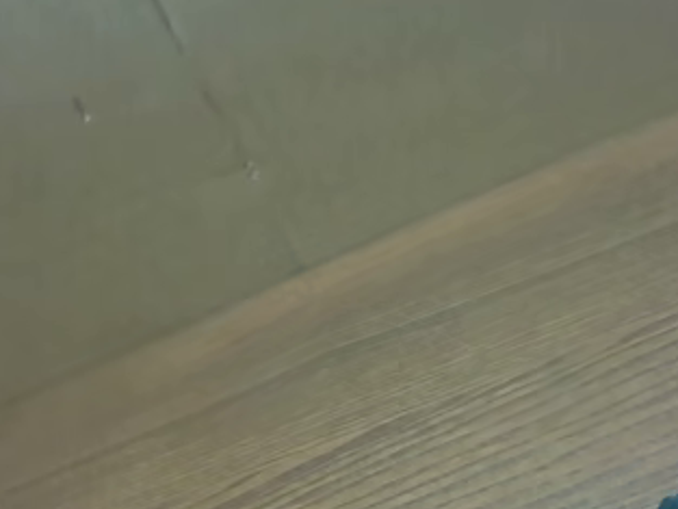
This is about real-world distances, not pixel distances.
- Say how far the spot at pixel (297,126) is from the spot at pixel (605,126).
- About 258 mm.
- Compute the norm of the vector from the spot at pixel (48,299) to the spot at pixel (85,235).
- About 81 mm.
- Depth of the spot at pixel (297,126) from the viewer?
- About 591 mm.
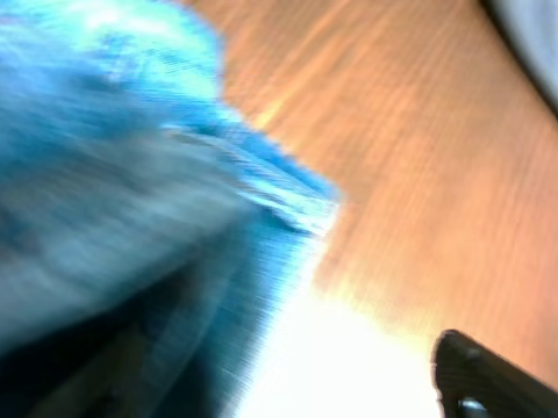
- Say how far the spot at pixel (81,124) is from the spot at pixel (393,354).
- About 183 mm.
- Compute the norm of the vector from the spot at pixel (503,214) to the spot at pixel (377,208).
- About 108 mm.
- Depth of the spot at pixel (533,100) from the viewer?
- About 272 mm.
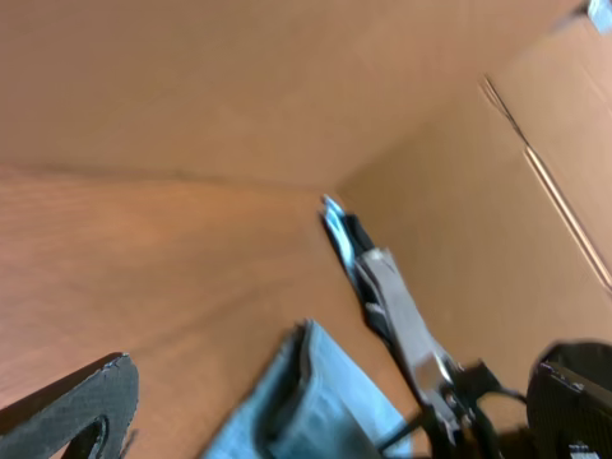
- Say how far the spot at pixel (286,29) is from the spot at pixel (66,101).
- About 169 mm.
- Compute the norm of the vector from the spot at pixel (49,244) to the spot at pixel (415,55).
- About 490 mm.
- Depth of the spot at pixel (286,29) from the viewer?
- About 336 mm.
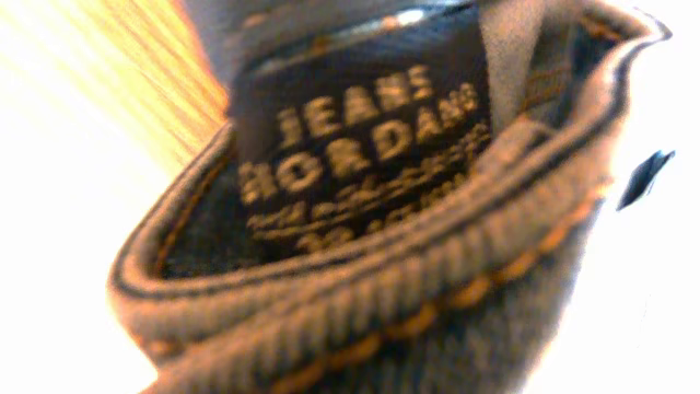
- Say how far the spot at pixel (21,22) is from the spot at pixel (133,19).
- About 25 mm.
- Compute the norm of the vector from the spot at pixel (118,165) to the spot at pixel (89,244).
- About 27 mm.
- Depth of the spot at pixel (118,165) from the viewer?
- About 106 mm.
